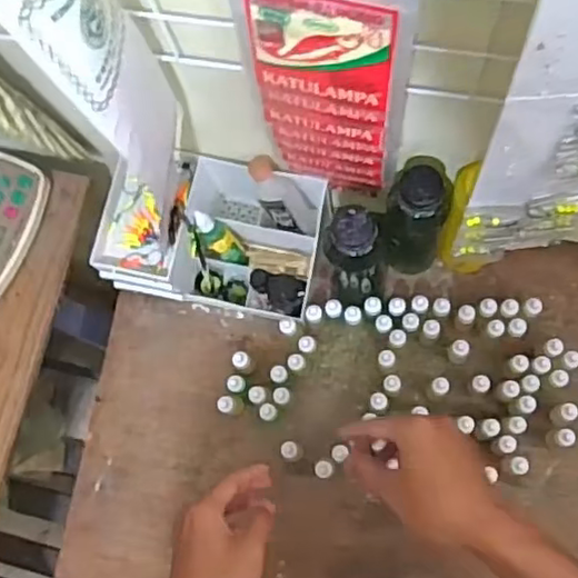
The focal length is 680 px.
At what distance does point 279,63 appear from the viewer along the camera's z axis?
19.43 inches

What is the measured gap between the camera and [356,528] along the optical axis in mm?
740

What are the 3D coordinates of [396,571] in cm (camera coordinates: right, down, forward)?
(12.2, 32.0, 72.8)

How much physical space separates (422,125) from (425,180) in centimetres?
5.8

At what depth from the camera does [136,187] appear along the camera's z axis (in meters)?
0.77

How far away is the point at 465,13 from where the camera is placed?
0.46m

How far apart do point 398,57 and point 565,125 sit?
0.12 metres

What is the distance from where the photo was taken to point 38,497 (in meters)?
1.13

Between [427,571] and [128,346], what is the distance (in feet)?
1.42

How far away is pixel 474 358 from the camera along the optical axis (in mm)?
760

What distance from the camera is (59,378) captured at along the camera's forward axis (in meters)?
1.20

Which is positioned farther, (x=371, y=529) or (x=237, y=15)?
(x=371, y=529)

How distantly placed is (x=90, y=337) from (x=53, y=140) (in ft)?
0.92

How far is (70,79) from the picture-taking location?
44.2 centimetres

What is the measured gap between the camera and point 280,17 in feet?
1.49

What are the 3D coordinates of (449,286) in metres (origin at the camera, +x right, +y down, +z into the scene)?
(0.190, 0.001, 0.790)

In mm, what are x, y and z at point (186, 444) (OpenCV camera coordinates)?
(-118, 184, 785)

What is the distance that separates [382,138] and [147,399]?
42.3 centimetres

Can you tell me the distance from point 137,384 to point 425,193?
40.5 centimetres
